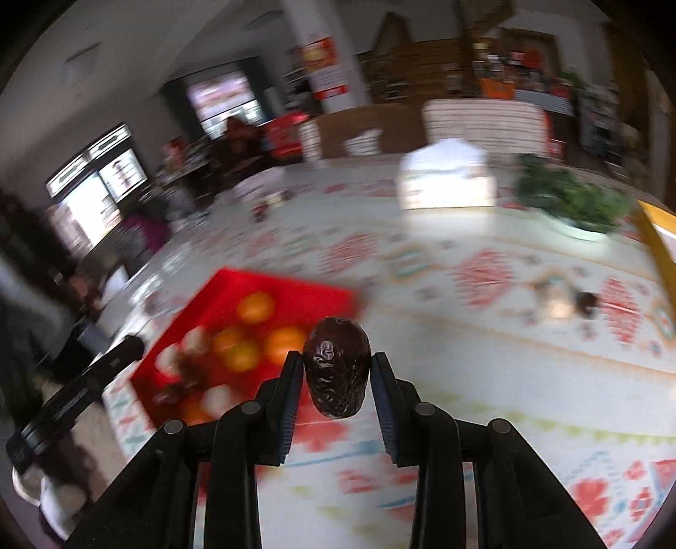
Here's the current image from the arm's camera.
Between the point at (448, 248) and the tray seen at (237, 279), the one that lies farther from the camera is the tray seen at (237, 279).
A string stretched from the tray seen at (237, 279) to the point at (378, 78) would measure 371.5 cm.
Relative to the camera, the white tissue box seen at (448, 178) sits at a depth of 32.8 cm.
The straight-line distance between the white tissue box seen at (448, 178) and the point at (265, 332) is 32.9 cm.
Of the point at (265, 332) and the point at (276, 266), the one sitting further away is the point at (276, 266).
